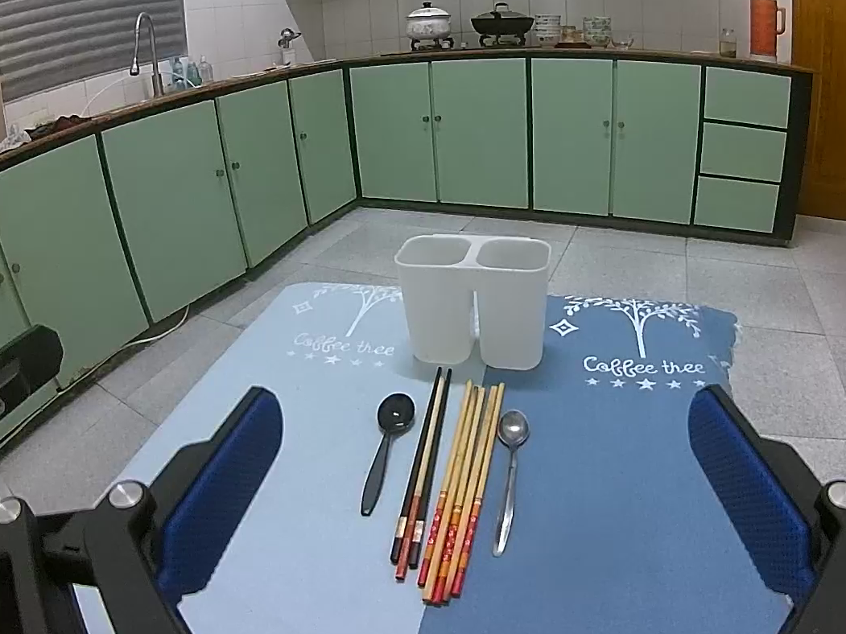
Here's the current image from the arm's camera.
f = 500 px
[request] Please say whether the white two-compartment utensil holder at column 446, row 271 is too wide for gripper fingers that open to 31 centimeters.
[reply] nope
[request] quick one: in the image, would the metal spoon at column 513, row 427 go down or up to get to the white two-compartment utensil holder at column 446, row 271?
[reply] up
[request] The white two-compartment utensil holder at column 446, row 271 stays where it is. Does the black spoon at column 397, row 409 need to move up or down in the image to get there?
[reply] up
